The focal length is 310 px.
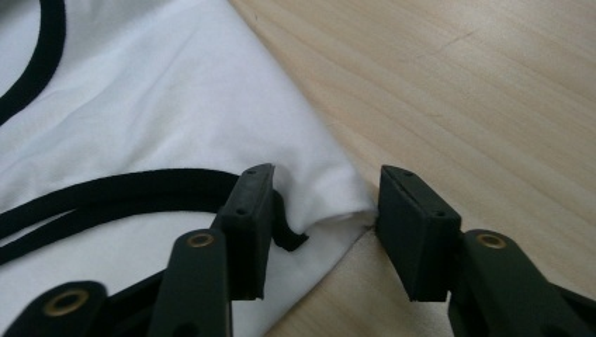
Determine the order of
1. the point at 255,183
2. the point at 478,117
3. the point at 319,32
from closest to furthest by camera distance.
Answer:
the point at 255,183 < the point at 478,117 < the point at 319,32

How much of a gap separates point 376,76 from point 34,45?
0.17 m

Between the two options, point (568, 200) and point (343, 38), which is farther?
point (343, 38)

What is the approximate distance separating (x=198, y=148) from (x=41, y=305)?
0.06 m

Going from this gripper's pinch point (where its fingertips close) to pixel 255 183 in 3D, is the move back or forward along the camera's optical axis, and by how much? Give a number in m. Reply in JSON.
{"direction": "back", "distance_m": 0.029}

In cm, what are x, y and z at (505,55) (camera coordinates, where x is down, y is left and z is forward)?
(-5.0, -9.2, 13.4)

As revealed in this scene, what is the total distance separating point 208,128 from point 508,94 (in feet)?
0.40

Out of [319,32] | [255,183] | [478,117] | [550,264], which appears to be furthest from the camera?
[319,32]

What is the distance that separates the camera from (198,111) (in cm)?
11.4

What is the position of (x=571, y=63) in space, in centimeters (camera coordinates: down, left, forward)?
(-4.5, -11.7, 13.0)

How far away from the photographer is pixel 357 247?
111mm

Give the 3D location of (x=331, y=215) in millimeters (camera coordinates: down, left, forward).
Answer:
(15, -11, 100)

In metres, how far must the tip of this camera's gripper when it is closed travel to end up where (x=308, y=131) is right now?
0.02

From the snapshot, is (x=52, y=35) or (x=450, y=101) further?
(x=52, y=35)

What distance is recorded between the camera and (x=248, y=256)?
0.07 meters

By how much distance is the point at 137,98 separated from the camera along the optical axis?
0.13m

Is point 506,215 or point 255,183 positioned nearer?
point 255,183

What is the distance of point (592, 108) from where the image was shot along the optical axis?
0.12m

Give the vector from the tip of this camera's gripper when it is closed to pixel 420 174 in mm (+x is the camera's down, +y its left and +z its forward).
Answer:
(-4, -39, 6)

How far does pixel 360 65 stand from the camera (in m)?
0.14

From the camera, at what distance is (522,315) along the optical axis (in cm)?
4.8

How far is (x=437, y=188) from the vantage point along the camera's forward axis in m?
0.12

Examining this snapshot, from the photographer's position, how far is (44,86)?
14.2cm

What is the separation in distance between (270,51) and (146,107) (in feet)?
0.20

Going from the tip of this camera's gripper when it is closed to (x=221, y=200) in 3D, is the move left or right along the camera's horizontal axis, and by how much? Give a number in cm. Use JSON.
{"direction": "left", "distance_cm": 3.3}

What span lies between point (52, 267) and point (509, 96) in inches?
7.63

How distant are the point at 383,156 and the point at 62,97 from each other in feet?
0.48
